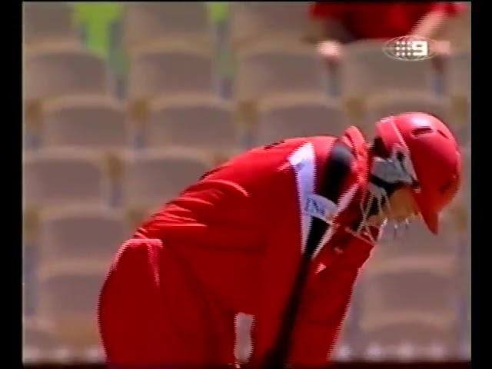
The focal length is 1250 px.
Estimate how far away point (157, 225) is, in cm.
331.0
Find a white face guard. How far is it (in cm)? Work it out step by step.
Location: (388, 176)
Edge pixels: (365, 233), (404, 147)
Span in pixels = √((404 − 365)² + (233 − 147)²) = 94 px
Actual span ≈ 24.5 cm
Depth = focal length × actual span ÷ span in pixels = 1250 × 24.5 ÷ 94 = 325.8 cm
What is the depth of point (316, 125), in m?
4.897
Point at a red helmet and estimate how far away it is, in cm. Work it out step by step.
Location: (425, 158)
Edge pixels: (407, 114), (437, 229)
Span in pixels = √((437 − 407)² + (229 − 114)²) = 119 px
Actual span ≈ 31.1 cm
Depth = focal length × actual span ÷ span in pixels = 1250 × 31.1 ÷ 119 = 326.7 cm
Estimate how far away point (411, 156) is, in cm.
323.8
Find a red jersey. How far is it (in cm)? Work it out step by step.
Location: (257, 254)
Edge pixels: (123, 363), (365, 144)
Span in pixels = √((365 − 123)² + (363 − 144)²) = 326 px
Actual span ≈ 85.1 cm
Depth = focal length × actual span ÷ span in pixels = 1250 × 85.1 ÷ 326 = 326.3 cm
